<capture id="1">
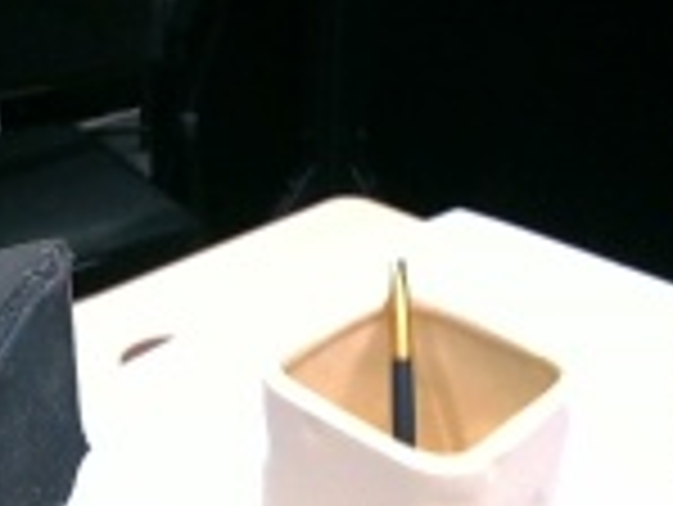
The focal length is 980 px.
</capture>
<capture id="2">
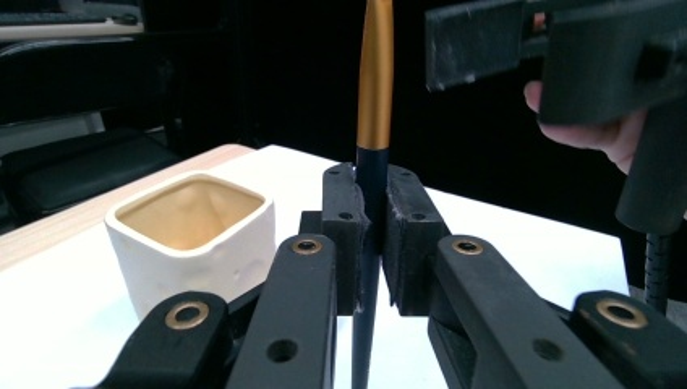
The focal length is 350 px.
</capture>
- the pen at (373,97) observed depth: 8.8 centimeters.
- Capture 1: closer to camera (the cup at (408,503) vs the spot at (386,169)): The cup at (408,503).
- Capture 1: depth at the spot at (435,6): 146.2 centimeters.
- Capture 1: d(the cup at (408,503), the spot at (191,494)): 16.4 centimeters.
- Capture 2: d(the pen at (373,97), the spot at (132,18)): 147.7 centimeters.
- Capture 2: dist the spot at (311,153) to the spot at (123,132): 66.1 centimeters.
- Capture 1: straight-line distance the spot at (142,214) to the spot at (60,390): 110.0 centimeters.
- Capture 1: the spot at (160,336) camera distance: 55.5 centimeters.
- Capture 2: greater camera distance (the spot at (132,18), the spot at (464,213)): The spot at (132,18).
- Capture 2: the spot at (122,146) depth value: 108.2 centimeters.
